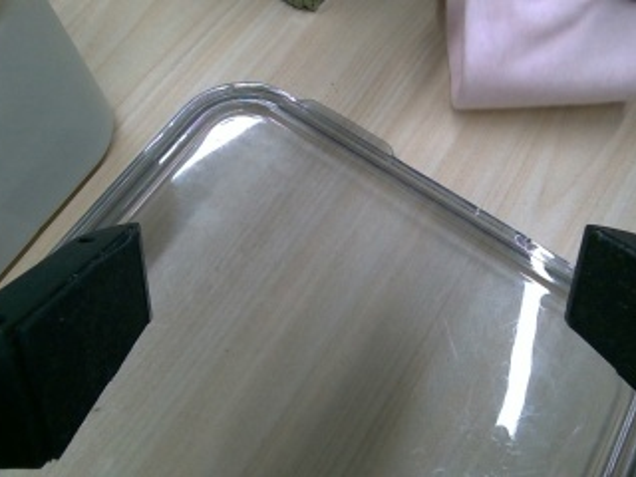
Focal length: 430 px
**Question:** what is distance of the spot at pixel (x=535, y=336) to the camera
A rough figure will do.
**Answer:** 15 centimetres

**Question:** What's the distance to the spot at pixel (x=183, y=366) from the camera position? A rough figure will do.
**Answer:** 15 centimetres

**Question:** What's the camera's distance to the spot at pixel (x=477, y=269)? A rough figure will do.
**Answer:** 16 centimetres

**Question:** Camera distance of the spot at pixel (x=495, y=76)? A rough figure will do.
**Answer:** 16 centimetres

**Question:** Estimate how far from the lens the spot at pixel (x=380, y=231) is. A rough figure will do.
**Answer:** 16 centimetres

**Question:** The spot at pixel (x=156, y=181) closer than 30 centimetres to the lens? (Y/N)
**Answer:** Y

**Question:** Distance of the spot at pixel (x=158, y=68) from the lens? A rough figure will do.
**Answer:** 18 centimetres

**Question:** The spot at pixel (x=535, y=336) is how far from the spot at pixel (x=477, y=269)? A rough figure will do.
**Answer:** 3 centimetres

